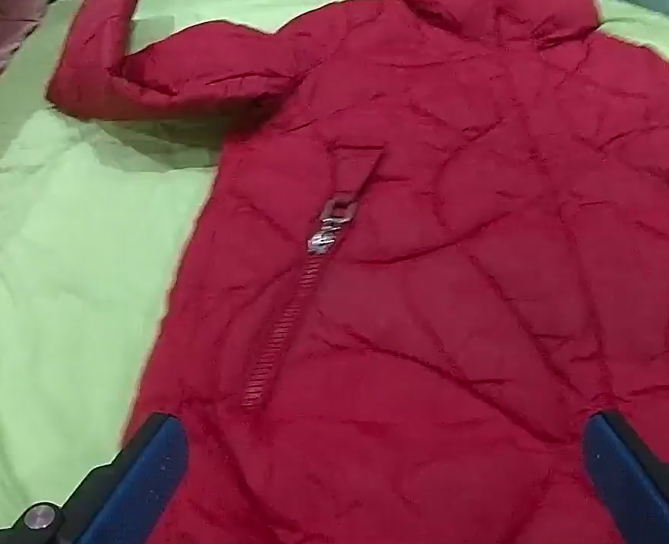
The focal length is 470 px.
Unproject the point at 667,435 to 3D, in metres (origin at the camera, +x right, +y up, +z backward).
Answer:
(0.172, -0.087, -0.190)

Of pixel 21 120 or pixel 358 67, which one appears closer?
pixel 358 67

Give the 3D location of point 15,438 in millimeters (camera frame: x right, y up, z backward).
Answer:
(-204, -102, -232)

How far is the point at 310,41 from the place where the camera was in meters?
0.392

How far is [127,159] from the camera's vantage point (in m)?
0.413

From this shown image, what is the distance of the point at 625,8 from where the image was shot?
0.531 meters

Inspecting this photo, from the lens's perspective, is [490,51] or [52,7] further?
[52,7]

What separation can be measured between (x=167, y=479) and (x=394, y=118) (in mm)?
295

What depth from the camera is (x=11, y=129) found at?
1.512 ft

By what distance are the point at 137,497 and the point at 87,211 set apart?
35.1 centimetres

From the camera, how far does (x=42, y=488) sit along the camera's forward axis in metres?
0.211

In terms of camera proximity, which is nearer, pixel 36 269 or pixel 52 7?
pixel 36 269

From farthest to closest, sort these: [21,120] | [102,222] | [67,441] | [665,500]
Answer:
[21,120] → [102,222] → [67,441] → [665,500]

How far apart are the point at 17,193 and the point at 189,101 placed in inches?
8.66

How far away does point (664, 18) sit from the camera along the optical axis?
543 millimetres

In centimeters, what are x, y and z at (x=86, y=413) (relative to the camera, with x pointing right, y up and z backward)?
(-15.3, -8.4, -24.8)

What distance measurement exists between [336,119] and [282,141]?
4.6cm

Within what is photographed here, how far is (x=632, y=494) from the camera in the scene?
7.3cm

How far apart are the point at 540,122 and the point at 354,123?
0.141 meters

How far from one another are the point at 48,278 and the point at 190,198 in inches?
5.36

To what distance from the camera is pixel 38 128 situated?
45.9cm

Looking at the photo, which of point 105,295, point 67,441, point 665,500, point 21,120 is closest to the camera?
point 665,500

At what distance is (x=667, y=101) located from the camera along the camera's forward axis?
33.8 centimetres
